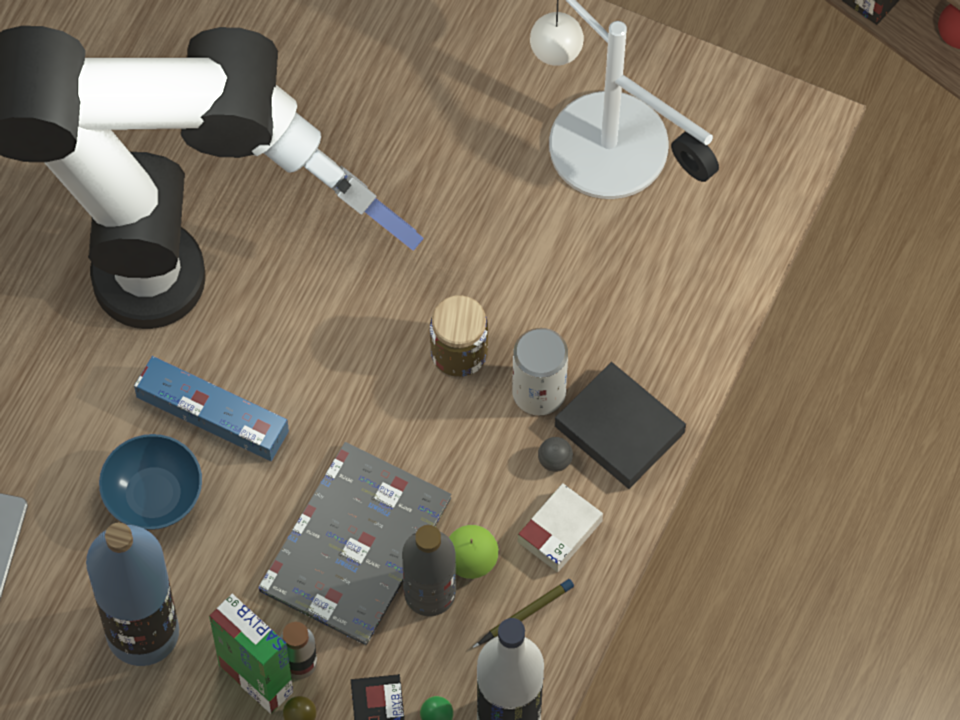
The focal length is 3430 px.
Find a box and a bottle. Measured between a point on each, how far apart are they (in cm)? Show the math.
Box: at (211, 408), depth ~ 418.9 cm
Bottle: at (133, 594), depth ~ 387.8 cm
Offset in the image plane ~ 21.6 cm
Depth offset = 418.9 - 387.8 = 31.1 cm
Straight-line distance = sqrt(offset in the image plane**2 + depth offset**2) = sqrt(21.6**2 + 31.1**2) = 37.9 cm
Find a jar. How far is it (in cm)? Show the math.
Position in the image: (459, 336)
Edge pixels: (430, 336), (487, 336)
Size in the image = 487 - 430 = 57 px
Physical size ~ 6.9 cm
Distance from the camera = focal length * physical size / size in the image = 3430 * 6.9 / 57 = 415.2 cm
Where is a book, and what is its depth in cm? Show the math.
Position in the image: (353, 543)
Edge pixels: (312, 617), (397, 468)
Size in the image = sqrt((397 - 312)**2 + (617 - 468)**2) = 172 px
Physical size ~ 21.6 cm
Distance from the camera = focal length * physical size / size in the image = 3430 * 21.6 / 172 = 430.7 cm
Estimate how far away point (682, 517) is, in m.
4.852
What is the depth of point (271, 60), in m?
4.058
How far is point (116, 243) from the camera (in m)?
4.083
